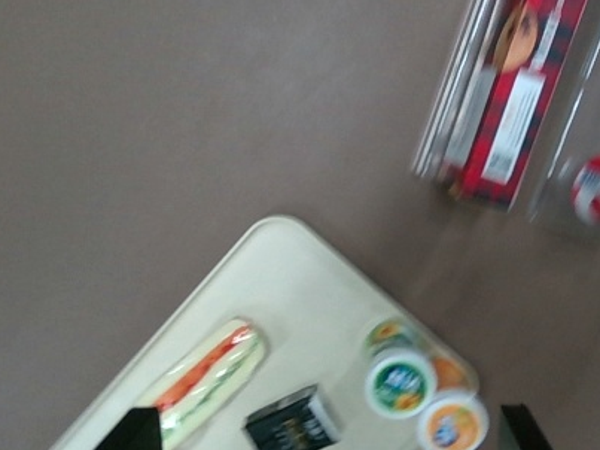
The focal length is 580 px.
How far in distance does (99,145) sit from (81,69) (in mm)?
65

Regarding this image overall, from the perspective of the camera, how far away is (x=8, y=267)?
547 millimetres

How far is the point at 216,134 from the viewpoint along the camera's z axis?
0.508m

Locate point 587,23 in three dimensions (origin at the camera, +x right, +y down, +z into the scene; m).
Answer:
(0.243, -0.172, 0.456)

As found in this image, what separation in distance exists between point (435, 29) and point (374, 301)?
0.807ft

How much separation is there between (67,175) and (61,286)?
10.2cm

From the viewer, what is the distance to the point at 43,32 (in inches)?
19.83

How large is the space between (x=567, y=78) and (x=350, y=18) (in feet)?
0.635

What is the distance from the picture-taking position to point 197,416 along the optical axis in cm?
54.1

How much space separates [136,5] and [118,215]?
0.180 metres

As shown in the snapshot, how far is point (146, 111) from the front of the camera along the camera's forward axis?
0.509 metres

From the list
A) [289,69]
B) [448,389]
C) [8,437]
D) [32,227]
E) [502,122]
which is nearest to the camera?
[502,122]

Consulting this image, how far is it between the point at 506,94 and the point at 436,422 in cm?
26.1

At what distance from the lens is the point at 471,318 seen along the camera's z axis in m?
0.521

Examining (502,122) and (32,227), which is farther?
(32,227)

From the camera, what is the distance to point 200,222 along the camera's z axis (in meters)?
0.525

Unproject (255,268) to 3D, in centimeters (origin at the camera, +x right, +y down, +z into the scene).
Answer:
(-3.9, 3.9, 52.6)

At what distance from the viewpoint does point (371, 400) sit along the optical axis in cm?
45.5

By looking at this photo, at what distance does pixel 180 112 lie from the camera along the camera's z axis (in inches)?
19.96

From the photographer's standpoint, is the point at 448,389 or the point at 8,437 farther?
the point at 8,437

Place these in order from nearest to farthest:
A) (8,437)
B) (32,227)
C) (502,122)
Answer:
1. (502,122)
2. (32,227)
3. (8,437)

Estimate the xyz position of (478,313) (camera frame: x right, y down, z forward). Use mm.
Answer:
(166, 83, 519)
